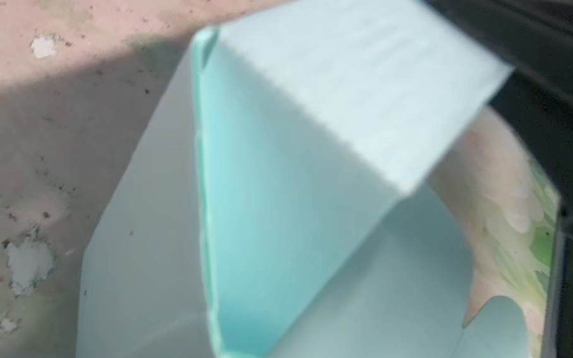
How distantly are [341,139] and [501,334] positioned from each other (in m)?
0.282

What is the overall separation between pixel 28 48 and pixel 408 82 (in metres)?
0.169

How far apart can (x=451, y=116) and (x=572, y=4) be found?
2.30 inches

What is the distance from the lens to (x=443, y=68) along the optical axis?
87 millimetres

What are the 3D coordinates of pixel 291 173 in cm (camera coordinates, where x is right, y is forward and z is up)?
(0.0, 6.7, 0.1)

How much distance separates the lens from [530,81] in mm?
100

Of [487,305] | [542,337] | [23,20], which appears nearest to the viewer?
[23,20]

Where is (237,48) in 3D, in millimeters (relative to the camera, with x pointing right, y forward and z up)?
(-8, 68, 19)

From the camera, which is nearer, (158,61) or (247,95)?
(247,95)

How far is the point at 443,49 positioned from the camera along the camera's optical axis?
0.093 metres

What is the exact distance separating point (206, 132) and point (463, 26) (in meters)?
0.068

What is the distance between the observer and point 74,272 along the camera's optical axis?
0.472 ft

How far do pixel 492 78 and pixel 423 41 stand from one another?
0.016 m

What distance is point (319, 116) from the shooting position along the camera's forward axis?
6.4cm

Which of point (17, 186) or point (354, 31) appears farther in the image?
point (17, 186)

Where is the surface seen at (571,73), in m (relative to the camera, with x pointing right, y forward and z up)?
(0.057, 0.093, 0.020)

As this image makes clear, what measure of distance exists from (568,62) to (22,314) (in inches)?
6.26

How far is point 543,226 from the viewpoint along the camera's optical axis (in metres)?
0.428

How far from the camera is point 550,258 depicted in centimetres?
39.9

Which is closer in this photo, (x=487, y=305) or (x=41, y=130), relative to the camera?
(x=41, y=130)

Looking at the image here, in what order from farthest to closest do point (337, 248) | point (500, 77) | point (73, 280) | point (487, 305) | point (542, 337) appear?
point (542, 337) > point (487, 305) > point (73, 280) > point (500, 77) > point (337, 248)

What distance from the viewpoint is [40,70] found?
173 millimetres

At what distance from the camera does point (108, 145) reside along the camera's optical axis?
17.7 cm
